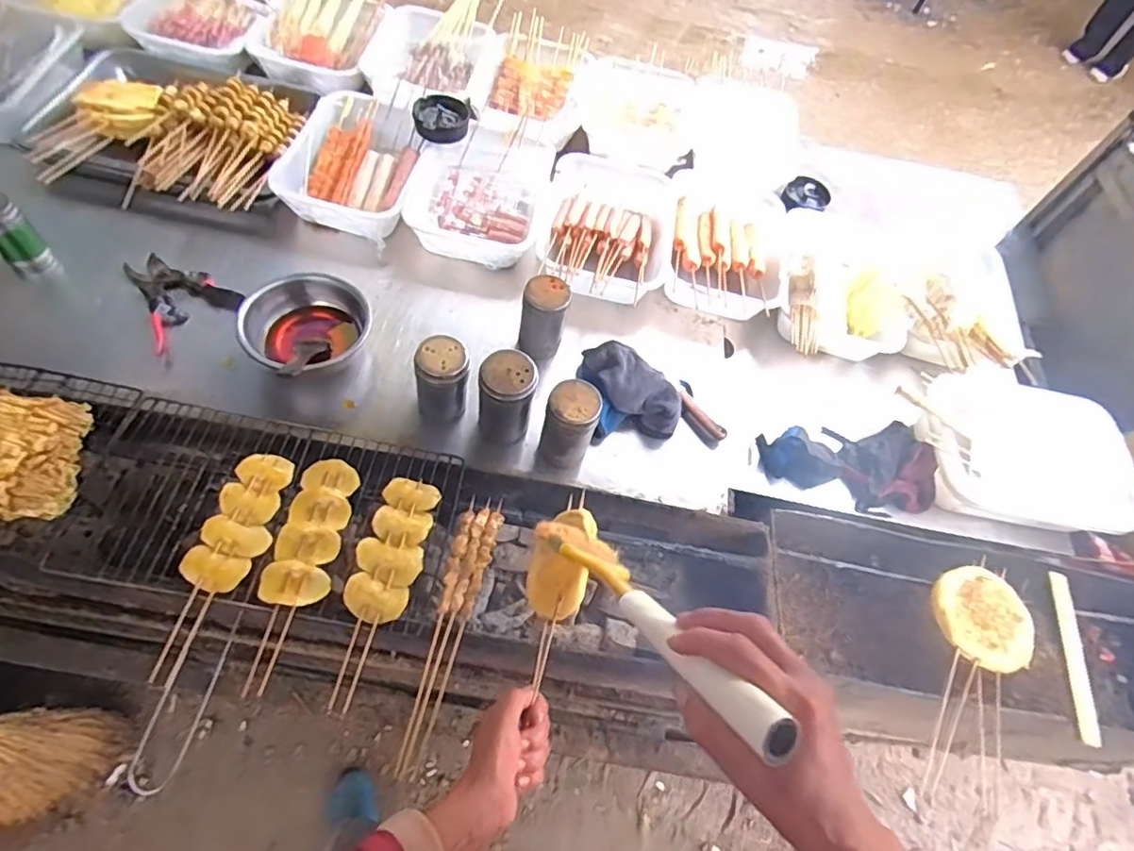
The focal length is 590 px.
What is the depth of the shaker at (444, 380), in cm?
75.6
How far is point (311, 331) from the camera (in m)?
0.738
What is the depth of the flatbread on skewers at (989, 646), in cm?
68.6
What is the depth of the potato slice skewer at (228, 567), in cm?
62.1
